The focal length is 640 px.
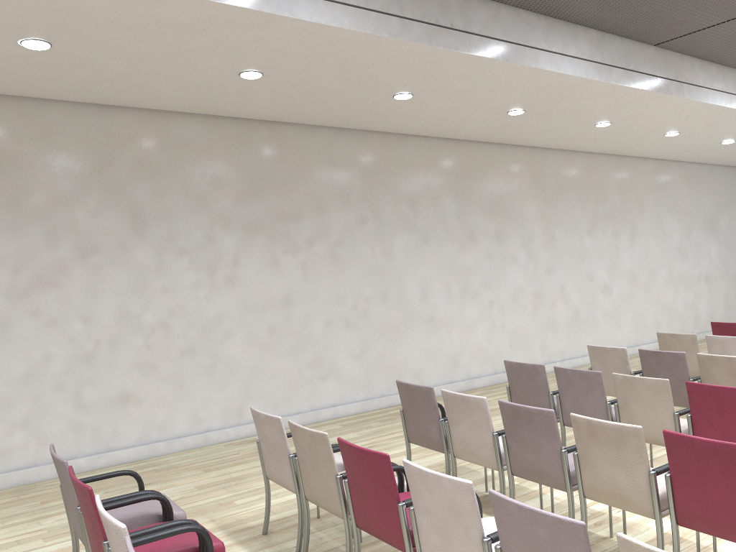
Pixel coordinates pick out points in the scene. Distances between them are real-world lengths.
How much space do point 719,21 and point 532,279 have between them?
447 cm

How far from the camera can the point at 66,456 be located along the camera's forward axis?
598 cm

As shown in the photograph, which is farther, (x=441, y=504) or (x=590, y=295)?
(x=590, y=295)

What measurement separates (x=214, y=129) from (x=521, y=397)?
4209mm

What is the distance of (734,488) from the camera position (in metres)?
2.97

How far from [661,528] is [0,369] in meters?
5.38

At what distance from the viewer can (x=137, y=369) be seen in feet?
20.9

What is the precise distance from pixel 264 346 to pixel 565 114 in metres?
4.52

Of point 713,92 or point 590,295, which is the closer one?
point 713,92

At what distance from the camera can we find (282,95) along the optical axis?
6.22 metres

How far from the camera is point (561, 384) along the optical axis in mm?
5228

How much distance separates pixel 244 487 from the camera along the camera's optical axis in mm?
5332

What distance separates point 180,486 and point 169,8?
3776 millimetres

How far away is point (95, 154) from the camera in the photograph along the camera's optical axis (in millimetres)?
6181

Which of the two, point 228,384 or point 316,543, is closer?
point 316,543

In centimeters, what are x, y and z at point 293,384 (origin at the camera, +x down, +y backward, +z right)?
(125, -738, -86)

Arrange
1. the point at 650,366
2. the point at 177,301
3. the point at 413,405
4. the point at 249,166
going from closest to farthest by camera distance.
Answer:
the point at 413,405 → the point at 650,366 → the point at 177,301 → the point at 249,166

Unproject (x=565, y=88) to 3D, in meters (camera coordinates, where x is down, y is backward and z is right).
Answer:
(-1.92, -6.49, 2.01)

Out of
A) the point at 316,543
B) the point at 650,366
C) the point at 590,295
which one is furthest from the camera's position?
the point at 590,295

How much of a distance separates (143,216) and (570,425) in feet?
14.8

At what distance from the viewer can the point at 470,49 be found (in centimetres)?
528

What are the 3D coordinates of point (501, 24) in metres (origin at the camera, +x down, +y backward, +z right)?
(-2.17, -5.50, 1.15)

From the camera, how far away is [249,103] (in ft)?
21.1
